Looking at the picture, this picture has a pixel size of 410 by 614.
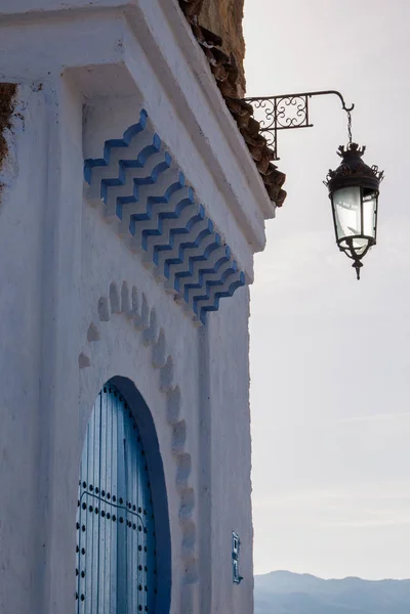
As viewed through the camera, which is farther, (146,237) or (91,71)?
(146,237)

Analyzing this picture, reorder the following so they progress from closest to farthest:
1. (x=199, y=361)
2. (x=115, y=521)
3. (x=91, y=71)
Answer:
(x=91, y=71) → (x=115, y=521) → (x=199, y=361)

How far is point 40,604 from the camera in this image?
690 centimetres

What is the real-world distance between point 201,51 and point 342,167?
268 centimetres

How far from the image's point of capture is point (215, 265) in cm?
1111

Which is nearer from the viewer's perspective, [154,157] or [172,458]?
[154,157]

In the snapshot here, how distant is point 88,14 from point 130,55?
0.24 m

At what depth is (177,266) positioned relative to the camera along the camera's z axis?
419 inches

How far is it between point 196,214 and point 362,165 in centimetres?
204

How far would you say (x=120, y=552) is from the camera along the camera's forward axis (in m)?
9.42

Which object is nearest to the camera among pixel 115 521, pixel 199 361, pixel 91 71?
pixel 91 71

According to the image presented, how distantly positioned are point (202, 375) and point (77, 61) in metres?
4.03

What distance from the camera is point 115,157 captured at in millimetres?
8582

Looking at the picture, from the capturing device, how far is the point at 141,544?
10.0 metres

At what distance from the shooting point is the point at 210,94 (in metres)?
9.82

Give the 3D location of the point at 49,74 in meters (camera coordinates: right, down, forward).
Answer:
(-0.58, -0.88, 7.86)

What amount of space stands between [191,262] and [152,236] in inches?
37.5

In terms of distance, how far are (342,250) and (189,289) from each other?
0.97 metres

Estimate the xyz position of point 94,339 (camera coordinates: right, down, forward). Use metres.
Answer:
(-0.46, 0.14, 8.79)

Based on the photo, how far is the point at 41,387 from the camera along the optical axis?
7294 millimetres

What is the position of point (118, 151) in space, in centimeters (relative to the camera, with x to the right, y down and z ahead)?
(-35, -64, 855)

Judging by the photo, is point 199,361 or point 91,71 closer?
point 91,71

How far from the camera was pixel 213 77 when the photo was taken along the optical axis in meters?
9.78
